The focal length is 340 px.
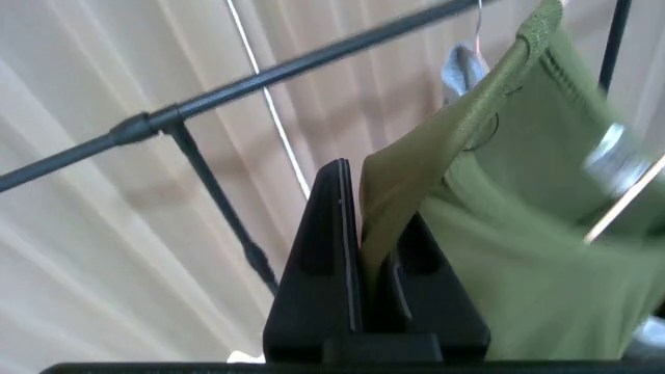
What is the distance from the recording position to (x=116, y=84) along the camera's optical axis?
1.985 feet

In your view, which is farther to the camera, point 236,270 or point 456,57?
point 236,270

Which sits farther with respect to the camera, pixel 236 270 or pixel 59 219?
pixel 236 270

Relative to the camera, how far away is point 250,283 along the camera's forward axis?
1.016 metres

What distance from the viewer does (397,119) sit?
828 millimetres

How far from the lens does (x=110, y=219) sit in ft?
2.539

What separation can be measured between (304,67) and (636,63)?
3.487 ft

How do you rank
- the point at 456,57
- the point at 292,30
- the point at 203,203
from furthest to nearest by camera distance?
1. the point at 203,203
2. the point at 292,30
3. the point at 456,57

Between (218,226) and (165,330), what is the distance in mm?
455

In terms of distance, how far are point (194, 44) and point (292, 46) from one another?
0.592 feet

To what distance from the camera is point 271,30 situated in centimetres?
64.3

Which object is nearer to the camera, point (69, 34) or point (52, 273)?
point (69, 34)

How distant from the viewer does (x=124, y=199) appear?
0.753 m

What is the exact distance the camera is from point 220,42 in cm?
61.5

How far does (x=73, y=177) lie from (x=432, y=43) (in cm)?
81.2

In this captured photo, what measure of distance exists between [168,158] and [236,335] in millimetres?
716

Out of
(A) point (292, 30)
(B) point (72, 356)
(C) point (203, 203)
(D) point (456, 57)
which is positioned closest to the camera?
(D) point (456, 57)

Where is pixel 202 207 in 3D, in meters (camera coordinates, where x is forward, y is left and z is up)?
(0.808, 0.306, -0.048)

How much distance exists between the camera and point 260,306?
1100 mm

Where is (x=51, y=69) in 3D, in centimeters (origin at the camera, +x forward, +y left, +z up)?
(57.0, 47.1, 19.9)

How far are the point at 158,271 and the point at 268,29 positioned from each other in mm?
675

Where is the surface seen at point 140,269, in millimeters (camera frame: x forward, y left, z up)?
(882, 495, -216)

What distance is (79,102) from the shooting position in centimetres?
61.0
